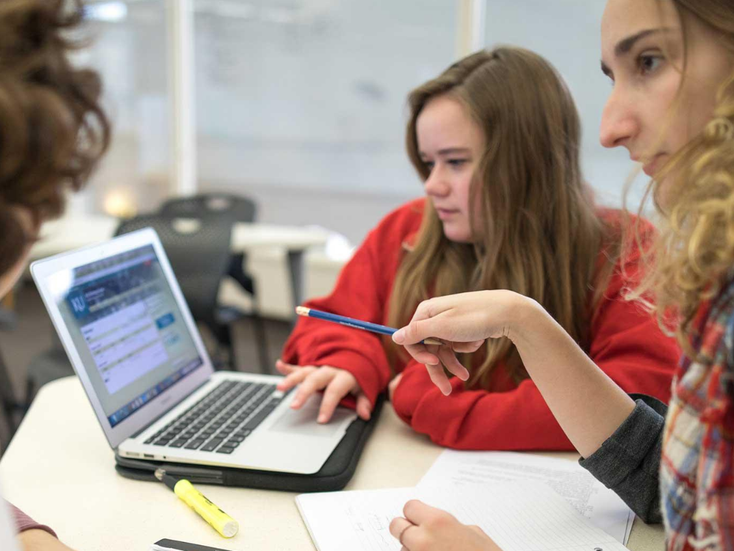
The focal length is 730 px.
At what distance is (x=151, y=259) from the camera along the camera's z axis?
1166mm

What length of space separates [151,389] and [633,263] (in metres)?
0.78

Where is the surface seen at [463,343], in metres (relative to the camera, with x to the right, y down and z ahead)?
(0.12, 0.09, 0.93)

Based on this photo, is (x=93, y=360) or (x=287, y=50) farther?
(x=287, y=50)

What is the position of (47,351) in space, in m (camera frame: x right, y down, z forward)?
(-0.99, 0.24, 2.27)

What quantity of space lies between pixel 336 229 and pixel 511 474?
3.54 m

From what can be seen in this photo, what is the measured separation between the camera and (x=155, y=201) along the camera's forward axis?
524 cm

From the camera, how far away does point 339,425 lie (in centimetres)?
109

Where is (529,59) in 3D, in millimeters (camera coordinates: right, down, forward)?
(285, -378, 1285)

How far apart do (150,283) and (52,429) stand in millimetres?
268

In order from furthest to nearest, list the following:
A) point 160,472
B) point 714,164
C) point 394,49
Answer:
point 394,49
point 160,472
point 714,164

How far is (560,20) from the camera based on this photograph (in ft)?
11.2

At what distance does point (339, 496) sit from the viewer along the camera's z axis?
2.96 ft

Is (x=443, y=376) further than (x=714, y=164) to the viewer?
Yes

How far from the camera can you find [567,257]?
4.01 ft

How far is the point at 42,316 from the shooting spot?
4592 millimetres

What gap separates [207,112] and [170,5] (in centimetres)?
71

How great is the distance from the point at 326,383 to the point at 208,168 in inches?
160

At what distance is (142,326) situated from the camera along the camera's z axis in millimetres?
1093

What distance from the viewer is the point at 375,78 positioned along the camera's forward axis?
4.06 metres

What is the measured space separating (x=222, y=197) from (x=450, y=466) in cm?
219

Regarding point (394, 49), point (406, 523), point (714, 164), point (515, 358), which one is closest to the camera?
point (714, 164)

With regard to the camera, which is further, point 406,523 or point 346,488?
point 346,488
